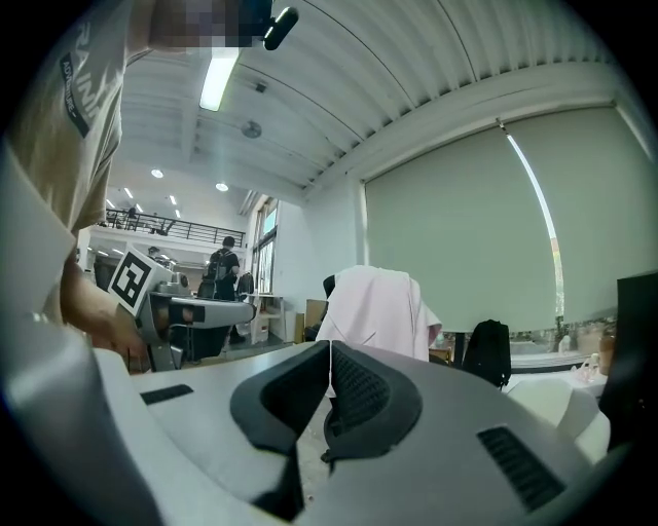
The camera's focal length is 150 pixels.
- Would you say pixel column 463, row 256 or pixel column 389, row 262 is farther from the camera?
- Pixel column 389, row 262 is farther.
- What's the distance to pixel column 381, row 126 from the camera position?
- Somewhere near 4.6 feet.
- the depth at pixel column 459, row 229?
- Estimated at 3.6 feet.
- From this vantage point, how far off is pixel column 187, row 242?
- Its depth is about 17.5 feet.
